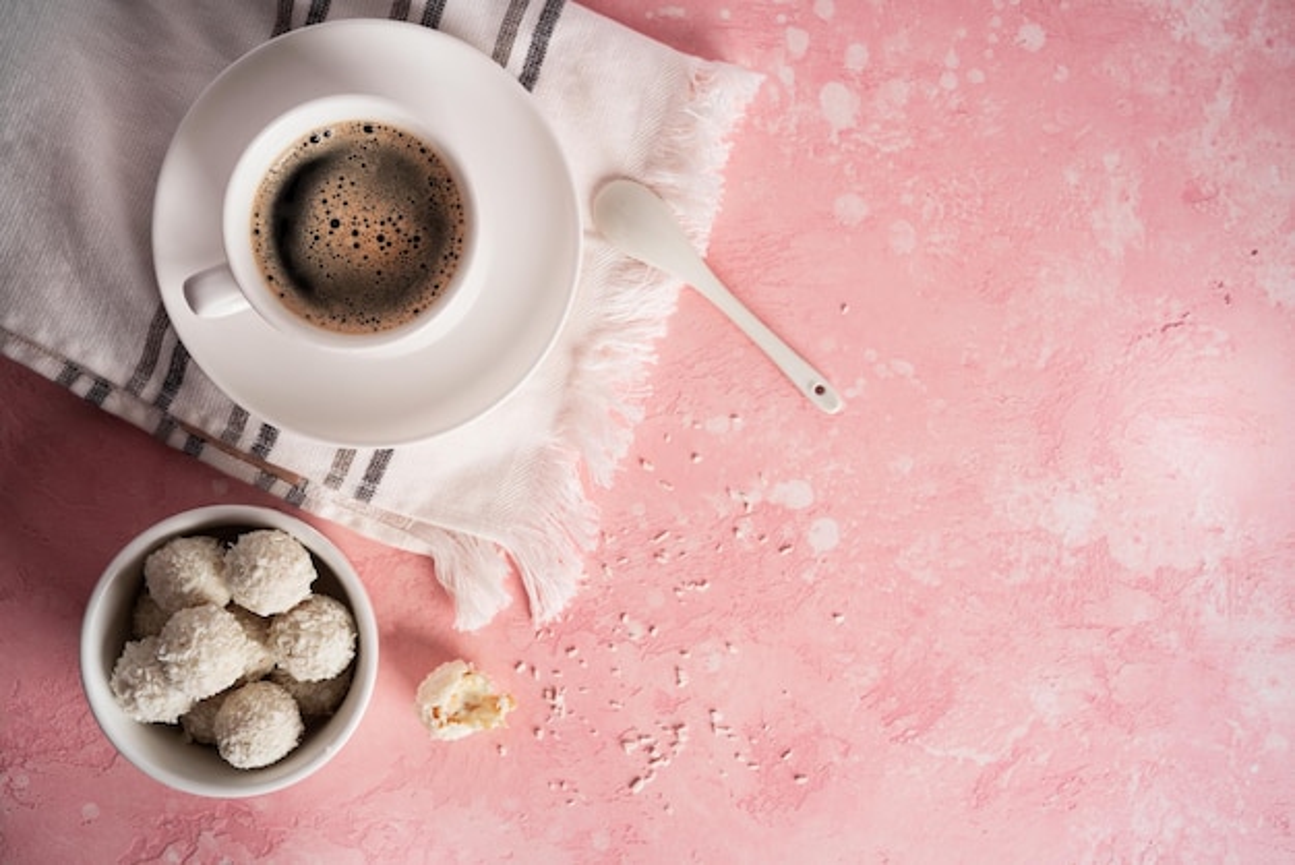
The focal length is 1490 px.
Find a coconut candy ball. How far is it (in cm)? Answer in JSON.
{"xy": [203, 650], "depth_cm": 50.1}
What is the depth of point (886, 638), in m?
0.598
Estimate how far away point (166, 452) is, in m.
0.570
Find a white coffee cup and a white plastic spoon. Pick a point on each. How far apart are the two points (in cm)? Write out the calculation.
White coffee cup: at (251, 278), depth: about 49.2 cm
White plastic spoon: at (683, 261), depth: about 56.2 cm
Offset in the image plane: about 14.5 cm
Depth offset = 56.2 - 49.2 = 7.0 cm
Distance = sqrt(offset in the image plane^2 + depth offset^2) = sqrt(14.5^2 + 7.0^2) = 16.1 cm
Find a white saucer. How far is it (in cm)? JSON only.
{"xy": [505, 234], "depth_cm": 52.1}
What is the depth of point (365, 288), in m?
0.520
